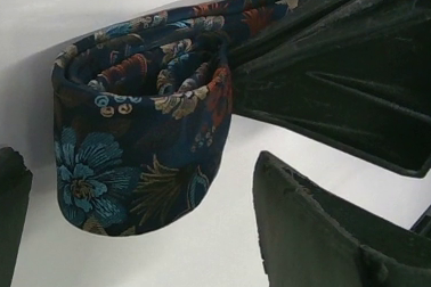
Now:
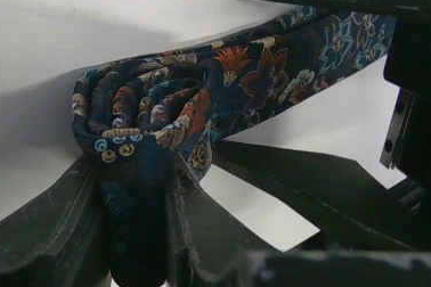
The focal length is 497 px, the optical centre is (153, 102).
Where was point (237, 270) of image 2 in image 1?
on the gripper
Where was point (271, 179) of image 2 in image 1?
moved
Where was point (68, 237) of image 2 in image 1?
on the gripper
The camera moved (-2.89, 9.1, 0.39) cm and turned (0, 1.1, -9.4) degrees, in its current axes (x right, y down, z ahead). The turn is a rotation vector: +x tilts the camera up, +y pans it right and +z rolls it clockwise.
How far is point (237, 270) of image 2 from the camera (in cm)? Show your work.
Same point in image 1: it moves with the camera, so can't triangulate
Depth ≈ 3.3 cm
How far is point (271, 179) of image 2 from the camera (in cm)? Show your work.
Same point in image 1: it moved, so can't triangulate
Depth ≈ 21.2 cm
